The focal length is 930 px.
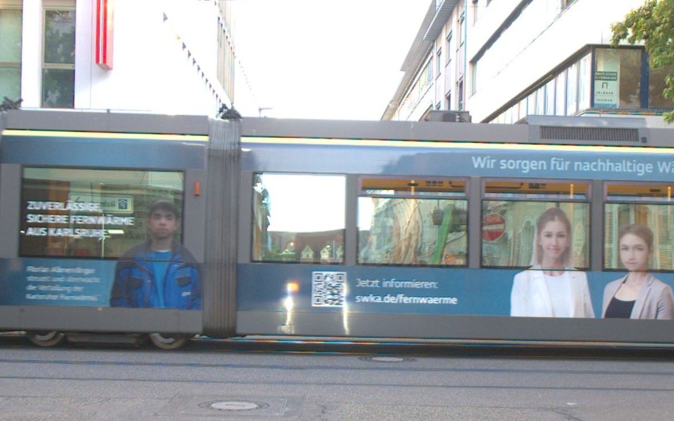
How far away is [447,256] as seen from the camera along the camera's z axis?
1346 cm

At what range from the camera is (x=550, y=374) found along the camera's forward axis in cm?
1221

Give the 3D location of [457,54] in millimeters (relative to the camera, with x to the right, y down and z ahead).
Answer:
(6198, -7637, 48371)

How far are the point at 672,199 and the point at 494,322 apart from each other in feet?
14.7

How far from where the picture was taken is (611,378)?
11.9 meters

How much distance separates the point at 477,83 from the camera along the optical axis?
143 feet

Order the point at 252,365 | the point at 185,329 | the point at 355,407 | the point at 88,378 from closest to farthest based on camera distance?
the point at 355,407 → the point at 88,378 → the point at 252,365 → the point at 185,329

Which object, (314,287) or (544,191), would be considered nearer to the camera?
(314,287)

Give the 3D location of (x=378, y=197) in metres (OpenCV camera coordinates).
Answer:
(0.60, -0.18, 13.52)

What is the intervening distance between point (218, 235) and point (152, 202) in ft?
3.42

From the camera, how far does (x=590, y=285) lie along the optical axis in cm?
1348

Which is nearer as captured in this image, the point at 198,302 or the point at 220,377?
the point at 220,377

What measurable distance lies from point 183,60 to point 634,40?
14190 mm

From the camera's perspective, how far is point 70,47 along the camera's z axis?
81.1ft

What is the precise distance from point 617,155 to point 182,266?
6.48 meters

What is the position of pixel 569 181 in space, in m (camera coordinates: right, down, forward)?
(3.37, -0.40, 13.57)

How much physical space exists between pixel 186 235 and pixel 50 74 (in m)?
13.0

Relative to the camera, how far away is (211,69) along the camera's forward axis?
3791 cm

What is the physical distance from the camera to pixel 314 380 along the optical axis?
1127 centimetres

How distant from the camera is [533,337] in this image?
13441 mm

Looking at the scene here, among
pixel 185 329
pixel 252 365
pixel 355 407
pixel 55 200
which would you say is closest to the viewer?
pixel 355 407

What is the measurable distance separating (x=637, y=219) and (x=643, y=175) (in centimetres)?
64
